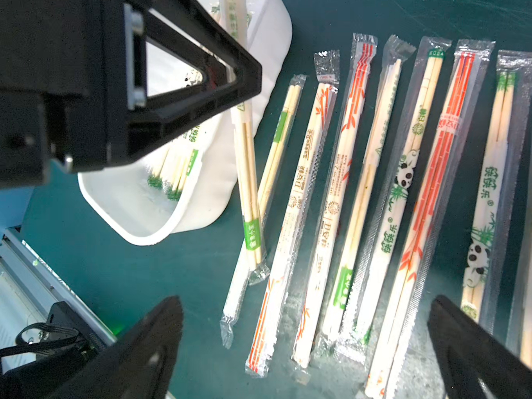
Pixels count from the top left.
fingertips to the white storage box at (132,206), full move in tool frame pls Left: 6.6 inches; down: 2.4 inches; forward: 6.1 inches
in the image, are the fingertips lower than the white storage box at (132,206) Yes
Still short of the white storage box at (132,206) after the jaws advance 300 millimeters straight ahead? No
